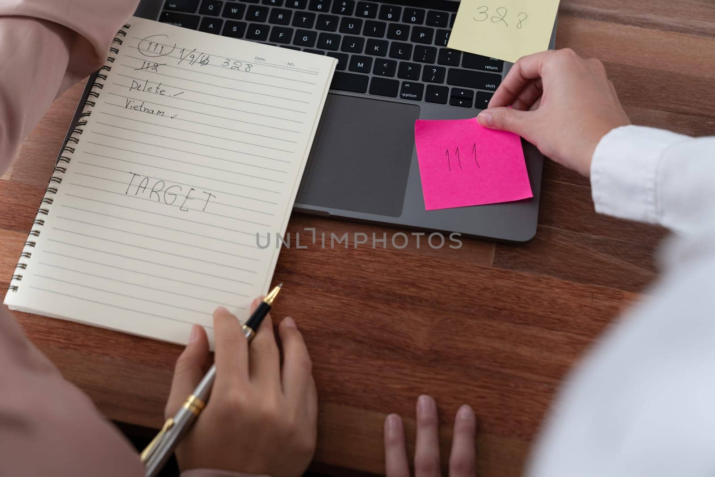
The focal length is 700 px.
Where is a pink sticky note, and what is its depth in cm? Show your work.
Position in the image: (469, 164)
Opposite edges: (418, 151), (527, 179)
Span in the image = √((527 − 418)² + (179 − 151)²) = 113 px
Real span ≈ 7.8 cm
Depth = focal length × real span ÷ span in the image = 700 × 7.8 ÷ 113 = 48.3 cm
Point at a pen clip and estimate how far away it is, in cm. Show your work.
Position in the image: (156, 441)
Opposite edges: (141, 462), (173, 418)
Span in the image = √((173 − 141)² + (462 − 418)²) = 54 px
Real span ≈ 3.1 cm
Depth = focal length × real span ÷ span in the image = 700 × 3.1 ÷ 54 = 40.2 cm
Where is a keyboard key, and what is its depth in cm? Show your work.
Position in the image: (473, 79)
Opposite edges: (447, 76), (500, 82)
Span in the image = √((500 − 447)² + (82 − 76)²) = 53 px
Real span ≈ 3.9 cm
Depth = focal length × real span ÷ span in the image = 700 × 3.9 ÷ 53 = 51.5 cm
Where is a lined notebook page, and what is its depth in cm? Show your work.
Position in the image: (177, 183)
Opposite edges: (82, 321), (271, 46)
Span in the image = √((271 − 82)² + (321 − 46)²) = 334 px
Real span ≈ 22.3 cm
Depth = focal length × real span ÷ span in the image = 700 × 22.3 ÷ 334 = 46.7 cm
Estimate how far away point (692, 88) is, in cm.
50.6
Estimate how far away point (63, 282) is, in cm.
44.3
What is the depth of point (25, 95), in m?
0.449
